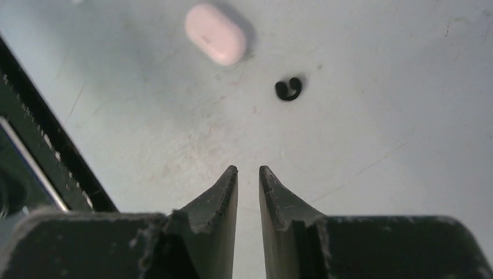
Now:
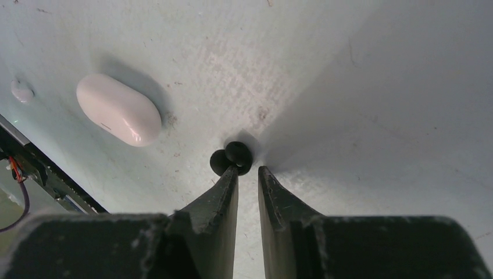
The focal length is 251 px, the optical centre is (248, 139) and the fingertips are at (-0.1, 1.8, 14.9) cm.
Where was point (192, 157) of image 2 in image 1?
[248, 87]
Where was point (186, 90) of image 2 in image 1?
[275, 39]
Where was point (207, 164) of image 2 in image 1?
[259, 93]
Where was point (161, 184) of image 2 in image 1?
[193, 108]
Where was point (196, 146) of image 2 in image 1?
[257, 79]
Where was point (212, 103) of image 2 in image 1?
[290, 52]
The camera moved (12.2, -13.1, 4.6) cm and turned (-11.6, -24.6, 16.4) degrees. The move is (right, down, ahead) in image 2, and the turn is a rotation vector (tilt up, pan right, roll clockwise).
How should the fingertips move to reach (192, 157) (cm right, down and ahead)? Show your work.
Match in image 1: (248, 87)
Lens distortion: small
Corrected for the turn = (248, 87) rotated by (11.6, 24.6, -16.4) degrees = (339, 9)
Disparity in y = 9 - 157 = -148 px
Pixels from centre = 9 - 139 = -130 px
Depth = (focal length * move down - pixels from centre * move ahead) / disparity = (251 * (-13.1) - (-130) * 4.6) / (-148) = (-3288.1 - (-598)) / (-148) = -2690.1 / (-148) = 18.2 cm
Right of the camera = (x - centre x) * depth / focal length = (192 - 248) * 18.2 / 251 = -4.1 cm
Down from the camera = (y - centre y) * depth / focal length = (157 - 139) * 18.2 / 251 = 1.3 cm
Offset = (right, down, depth) - fingertips = (-4.1, 1.3, 18.2) - (-0.1, 1.8, 14.9) = (-4.0, -0.5, 3.3) cm
If I closed now, would that point be between the fingertips? no
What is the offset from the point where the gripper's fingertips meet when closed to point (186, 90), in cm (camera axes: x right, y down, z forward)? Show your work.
Match in image 1: (275, 39)
Lens distortion: small
Corrected for the turn = (275, 39) rotated by (11.6, 24.6, -16.4) degrees = (358, -68)
Disparity in x = 358 - 186 = 172 px
Pixels from centre = 358 - 248 = 110 px
Depth = (focal length * move right - pixels from centre * move ahead) / disparity = (251 * 12.2 - 110 * 4.6) / 172 = (3062.2 - 506) / 172 = 2556.2 / 172 = 14.9 cm
Right of the camera = (x - centre x) * depth / focal length = (186 - 248) * 14.9 / 251 = -3.7 cm
Down from the camera = (y - centre y) * depth / focal length = (90 - 139) * 14.9 / 251 = -2.9 cm
Offset = (right, down, depth) - fingertips = (-3.7, -2.9, 14.9) - (-0.1, 1.8, 14.9) = (-3.6, -4.7, 0.0) cm
If I closed now, would that point be between the fingertips? no
